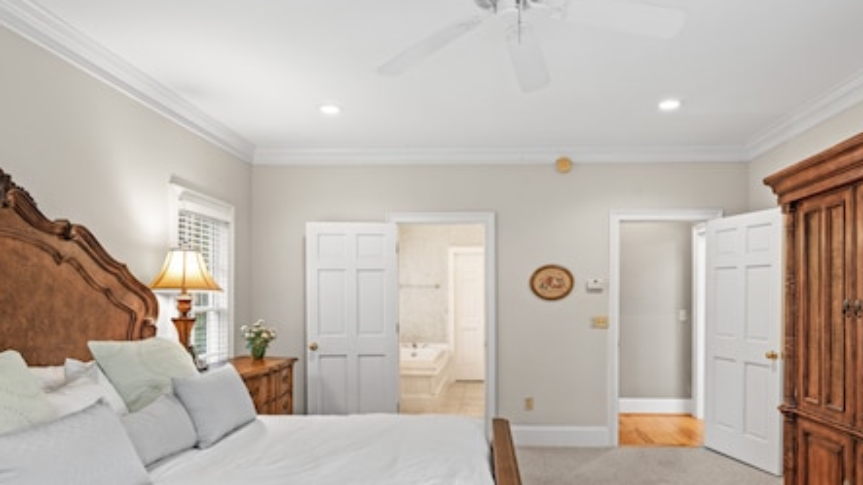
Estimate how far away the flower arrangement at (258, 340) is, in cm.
415.2
